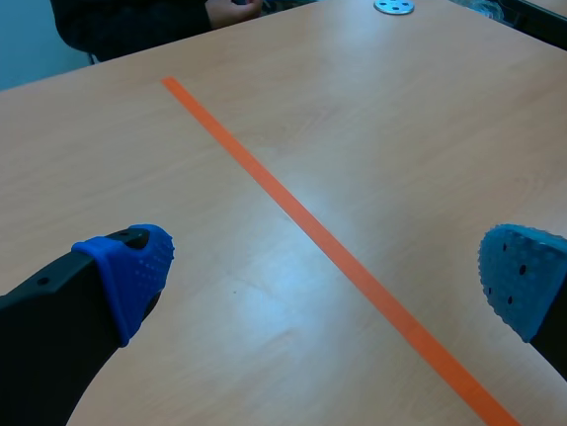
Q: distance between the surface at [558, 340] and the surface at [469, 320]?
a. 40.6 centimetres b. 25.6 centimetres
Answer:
b. 25.6 centimetres
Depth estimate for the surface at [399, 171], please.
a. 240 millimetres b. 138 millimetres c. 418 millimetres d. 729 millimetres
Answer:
c. 418 millimetres
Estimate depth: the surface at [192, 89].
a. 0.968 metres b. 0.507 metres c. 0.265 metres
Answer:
b. 0.507 metres
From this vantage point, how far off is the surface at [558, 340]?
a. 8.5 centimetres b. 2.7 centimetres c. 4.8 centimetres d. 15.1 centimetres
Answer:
a. 8.5 centimetres
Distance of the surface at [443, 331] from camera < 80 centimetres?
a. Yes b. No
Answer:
a. Yes
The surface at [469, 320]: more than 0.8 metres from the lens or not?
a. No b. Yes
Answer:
a. No
